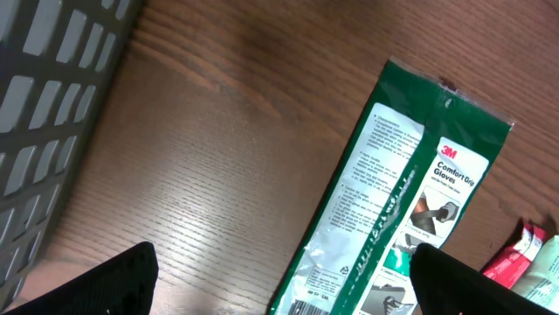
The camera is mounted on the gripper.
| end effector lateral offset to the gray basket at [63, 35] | 0.104 m to the left. |
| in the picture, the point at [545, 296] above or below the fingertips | Below. |
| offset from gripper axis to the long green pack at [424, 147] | 0.128 m to the right and 0.030 m down. |
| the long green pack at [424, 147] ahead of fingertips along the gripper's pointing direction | 0.161 m. |
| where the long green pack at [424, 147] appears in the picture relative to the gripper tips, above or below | Above. |
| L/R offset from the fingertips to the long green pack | 0.128 m to the right. |
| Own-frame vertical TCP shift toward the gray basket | Up. |
